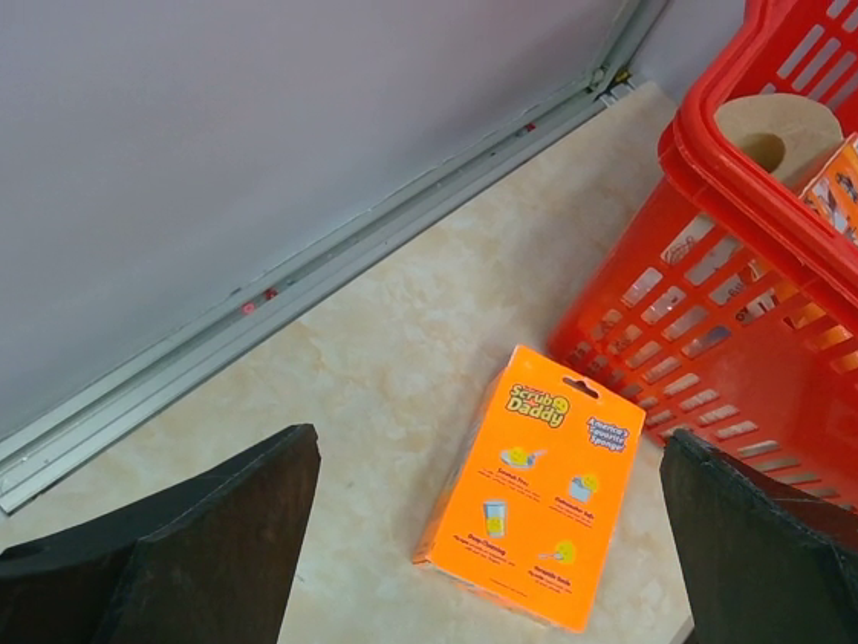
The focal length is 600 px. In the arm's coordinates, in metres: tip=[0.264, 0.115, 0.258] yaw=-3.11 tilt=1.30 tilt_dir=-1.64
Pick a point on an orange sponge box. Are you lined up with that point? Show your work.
Orange sponge box: pixel (523, 519)
Spot straight below the gripper: (355, 552)
Offset right in the image ≈ 0.091 m
Offset up in the image ≈ 0.018 m
Image right, in the arm's axes = (cos(yaw), sin(yaw)) = (cos(-3.11), sin(-3.11)) = (-1.000, -0.032)
Image up, in the arm's axes = (-sin(yaw), cos(yaw)) = (0.032, -1.000)
Move = offset right × image right + offset up × image up = 0.091 × (-1.000, -0.032) + 0.018 × (0.032, -1.000) = (-0.090, -0.021) m
New position = tip + move = (0.264, 0.115) + (-0.090, -0.021) = (0.174, 0.094) m
Distance to move = √((-0.090)² + (-0.021)²) = 0.092 m
Lined up (within 0.02 m)? 0.092 ≥ 0.02, so no
